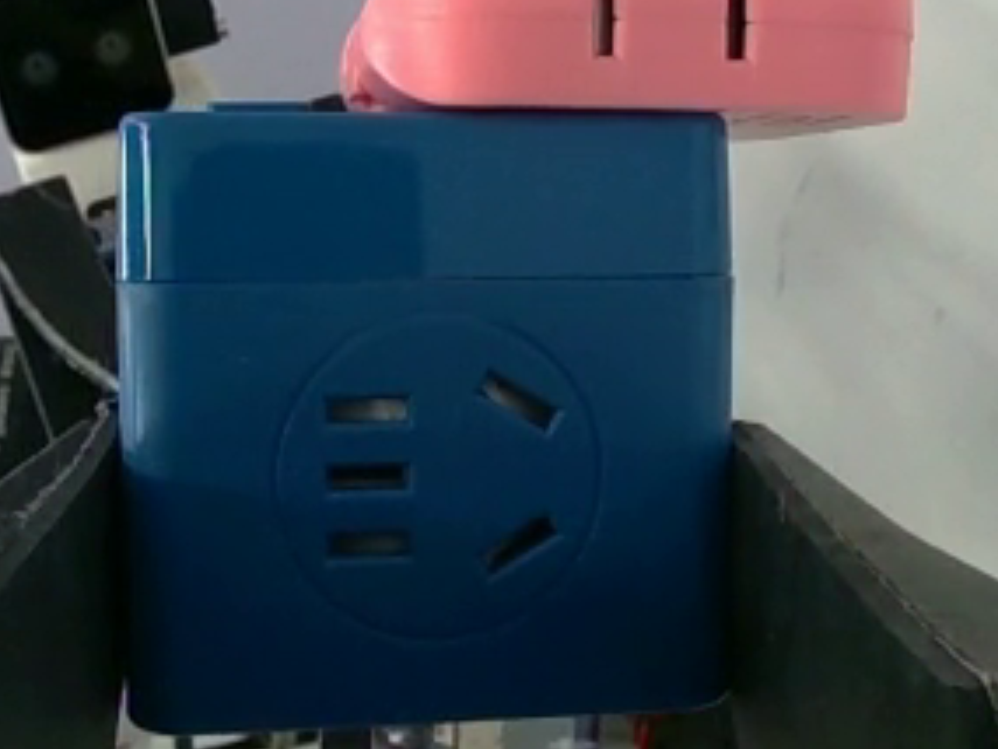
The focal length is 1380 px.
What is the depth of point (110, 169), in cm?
32.9
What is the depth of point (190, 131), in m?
0.124
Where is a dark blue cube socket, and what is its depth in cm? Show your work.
Position in the image: (428, 337)
Edge pixels: (425, 113), (425, 722)
Apparent span = 722 - 113 = 609 px
Physical span ~ 5.7 cm
Depth = focal length * physical span / apparent span = 1380 * 5.7 / 609 = 12.9 cm
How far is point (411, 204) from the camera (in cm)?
12.6
